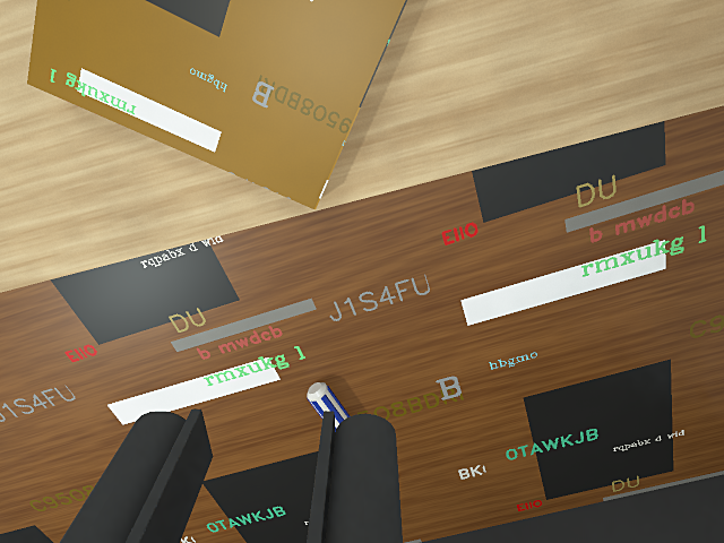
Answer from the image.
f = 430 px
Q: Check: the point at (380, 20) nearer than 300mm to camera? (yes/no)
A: Yes.
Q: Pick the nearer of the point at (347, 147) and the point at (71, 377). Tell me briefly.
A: Going with the point at (347, 147).
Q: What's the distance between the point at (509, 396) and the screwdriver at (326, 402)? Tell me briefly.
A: Roughly 154mm.
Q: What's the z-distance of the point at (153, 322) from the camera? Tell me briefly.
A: 320mm, roughly.
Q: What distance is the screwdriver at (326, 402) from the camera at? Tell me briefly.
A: Roughly 334mm from the viewpoint.
